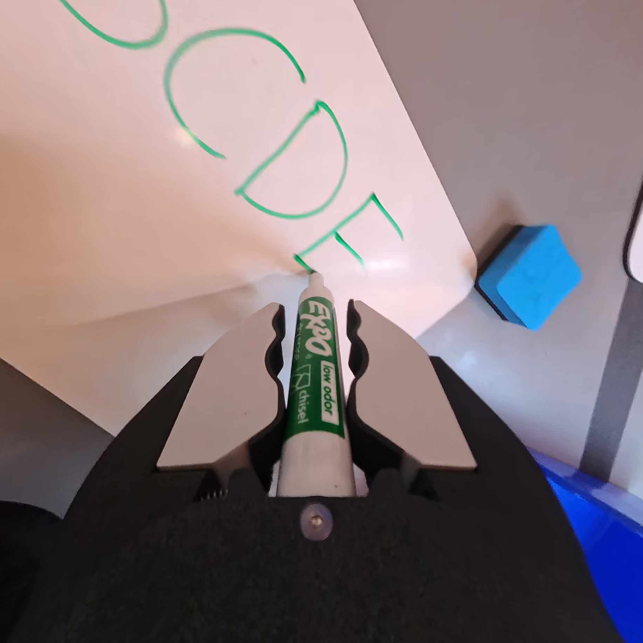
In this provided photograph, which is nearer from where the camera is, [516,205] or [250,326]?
[250,326]

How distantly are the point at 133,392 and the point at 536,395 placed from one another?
0.290 meters

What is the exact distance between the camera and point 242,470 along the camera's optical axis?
0.059 m

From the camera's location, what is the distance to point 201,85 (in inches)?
4.87

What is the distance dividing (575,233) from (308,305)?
20.5 centimetres

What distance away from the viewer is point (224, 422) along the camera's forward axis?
0.071 meters

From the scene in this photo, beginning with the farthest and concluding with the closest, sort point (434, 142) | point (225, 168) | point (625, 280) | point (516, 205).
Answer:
point (625, 280), point (516, 205), point (434, 142), point (225, 168)

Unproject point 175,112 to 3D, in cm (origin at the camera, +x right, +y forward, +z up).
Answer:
(-6.5, 12.4, 9.2)

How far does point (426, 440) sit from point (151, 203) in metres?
0.148

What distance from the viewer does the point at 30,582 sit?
0.464 ft

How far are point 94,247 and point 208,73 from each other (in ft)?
0.305

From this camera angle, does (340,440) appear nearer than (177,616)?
No

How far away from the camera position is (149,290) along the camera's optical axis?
139 mm

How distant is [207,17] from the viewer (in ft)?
0.389

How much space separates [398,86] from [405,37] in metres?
0.020

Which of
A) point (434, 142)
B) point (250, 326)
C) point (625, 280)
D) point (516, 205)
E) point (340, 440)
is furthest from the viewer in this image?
point (625, 280)

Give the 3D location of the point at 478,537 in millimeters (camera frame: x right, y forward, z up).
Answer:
(26, 48, -37)

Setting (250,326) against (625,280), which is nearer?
(250,326)

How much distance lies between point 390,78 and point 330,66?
31mm

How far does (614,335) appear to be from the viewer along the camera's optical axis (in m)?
0.236

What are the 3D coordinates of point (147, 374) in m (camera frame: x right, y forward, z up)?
(-0.094, 0.149, -0.029)

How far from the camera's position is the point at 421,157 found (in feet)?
0.516

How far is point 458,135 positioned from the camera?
6.28 inches
